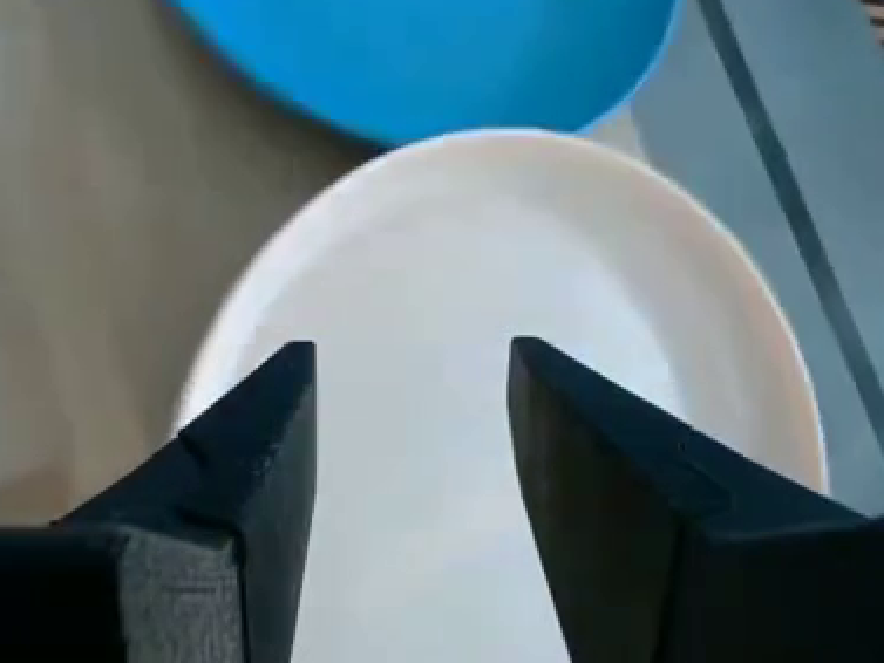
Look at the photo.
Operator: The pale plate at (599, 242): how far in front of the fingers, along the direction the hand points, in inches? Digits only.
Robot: 4.9
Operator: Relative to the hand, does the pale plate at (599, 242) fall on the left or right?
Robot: right
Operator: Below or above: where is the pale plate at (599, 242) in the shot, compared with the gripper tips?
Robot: above
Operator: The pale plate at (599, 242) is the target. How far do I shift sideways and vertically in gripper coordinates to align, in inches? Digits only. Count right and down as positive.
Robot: (2.7, 1.1)
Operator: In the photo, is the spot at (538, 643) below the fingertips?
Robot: yes
